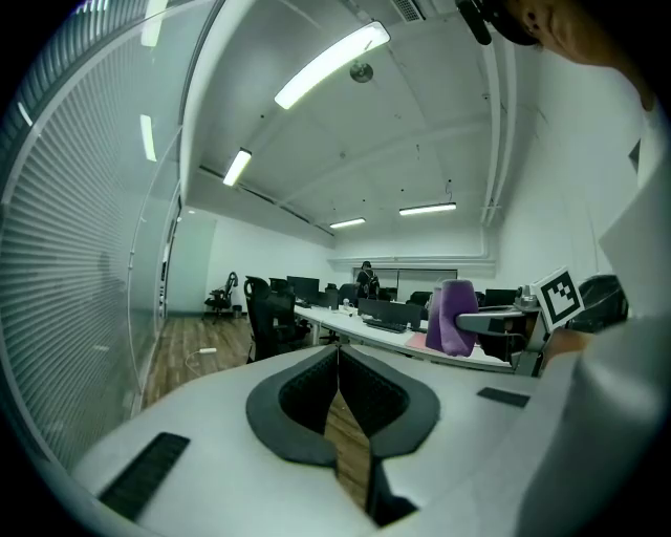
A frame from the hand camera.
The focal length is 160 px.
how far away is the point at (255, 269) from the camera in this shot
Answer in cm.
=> Somewhere near 401.5 cm.
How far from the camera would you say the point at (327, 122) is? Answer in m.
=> Maybe 1.980 m.
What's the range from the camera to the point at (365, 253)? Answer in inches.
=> About 210.8 in.
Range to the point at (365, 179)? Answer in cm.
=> It's 322.5 cm away.
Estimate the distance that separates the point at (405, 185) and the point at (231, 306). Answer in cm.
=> Just about 504.1 cm.
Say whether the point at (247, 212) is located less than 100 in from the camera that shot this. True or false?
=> false
